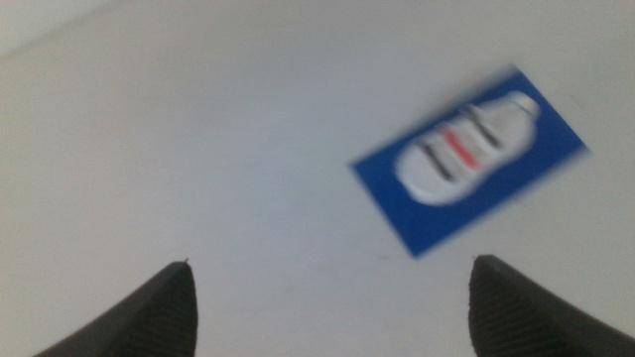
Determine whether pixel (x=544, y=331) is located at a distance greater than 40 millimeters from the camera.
yes
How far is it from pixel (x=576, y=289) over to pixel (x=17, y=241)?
roughly 459 millimeters
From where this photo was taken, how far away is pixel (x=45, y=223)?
roughly 396 millimeters
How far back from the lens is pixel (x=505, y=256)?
roughly 352 millimeters
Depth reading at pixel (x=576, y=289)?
roughly 339 millimeters
